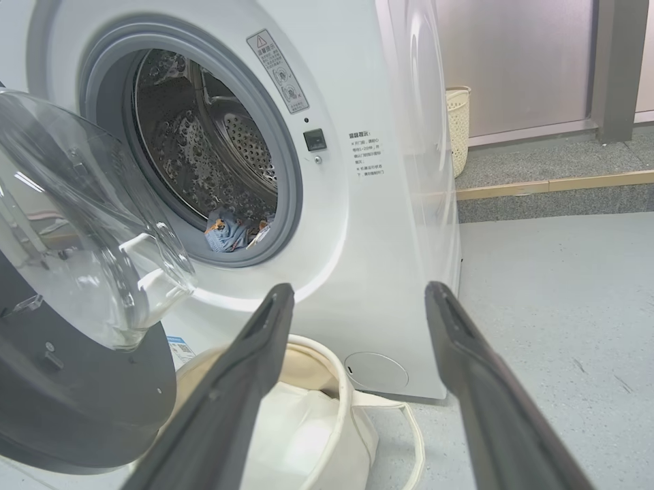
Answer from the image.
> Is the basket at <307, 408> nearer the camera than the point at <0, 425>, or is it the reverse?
point at <0, 425>
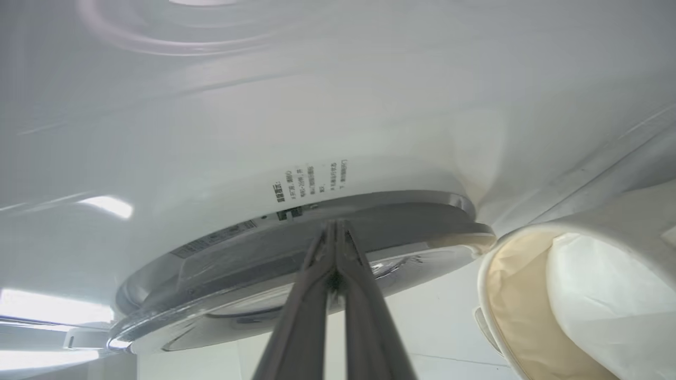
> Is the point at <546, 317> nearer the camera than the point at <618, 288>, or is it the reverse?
point at <618, 288>
